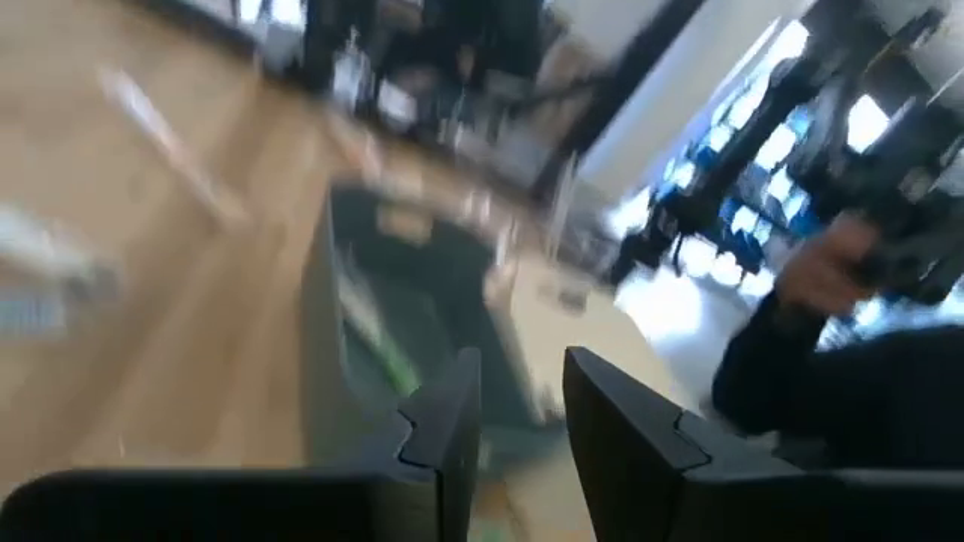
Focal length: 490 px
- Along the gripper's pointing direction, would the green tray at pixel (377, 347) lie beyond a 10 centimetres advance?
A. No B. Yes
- B
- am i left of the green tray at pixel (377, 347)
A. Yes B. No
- B
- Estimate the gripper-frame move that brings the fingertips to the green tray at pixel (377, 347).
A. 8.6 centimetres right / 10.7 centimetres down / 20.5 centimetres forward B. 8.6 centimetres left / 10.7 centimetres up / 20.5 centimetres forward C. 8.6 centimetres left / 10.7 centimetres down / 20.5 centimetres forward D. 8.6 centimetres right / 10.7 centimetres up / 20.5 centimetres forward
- C
